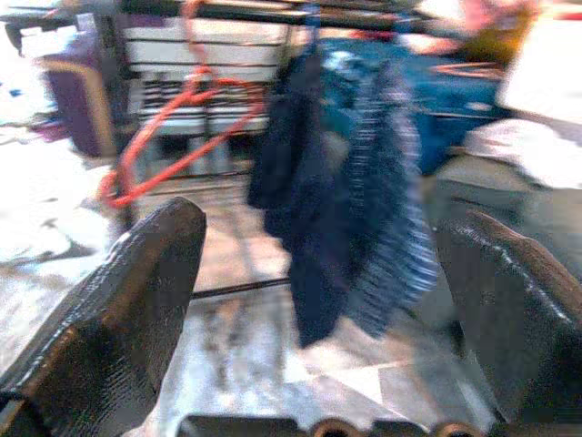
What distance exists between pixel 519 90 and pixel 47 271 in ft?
4.54

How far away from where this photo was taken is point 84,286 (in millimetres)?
66

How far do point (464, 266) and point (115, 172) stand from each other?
1.854 ft

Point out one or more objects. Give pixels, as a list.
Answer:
- red hanger (182, 128)

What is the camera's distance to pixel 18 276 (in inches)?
43.84

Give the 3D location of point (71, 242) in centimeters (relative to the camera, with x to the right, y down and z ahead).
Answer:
(-68.7, 8.4, 115.4)

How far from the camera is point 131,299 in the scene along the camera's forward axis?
64mm

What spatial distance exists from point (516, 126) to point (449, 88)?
0.548 ft

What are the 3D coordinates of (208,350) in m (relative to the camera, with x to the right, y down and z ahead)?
(-0.214, 0.349, 0.961)

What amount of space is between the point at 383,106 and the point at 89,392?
51.7cm

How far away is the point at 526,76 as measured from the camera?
2.709 feet

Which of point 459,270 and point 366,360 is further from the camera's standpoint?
point 366,360

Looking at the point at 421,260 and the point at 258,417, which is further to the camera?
the point at 421,260

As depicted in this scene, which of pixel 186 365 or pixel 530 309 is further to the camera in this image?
pixel 186 365

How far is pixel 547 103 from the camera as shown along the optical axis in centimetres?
79.9

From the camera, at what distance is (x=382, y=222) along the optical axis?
51.9cm

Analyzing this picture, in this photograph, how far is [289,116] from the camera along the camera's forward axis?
497mm

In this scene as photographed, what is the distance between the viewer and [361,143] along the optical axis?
0.53 m
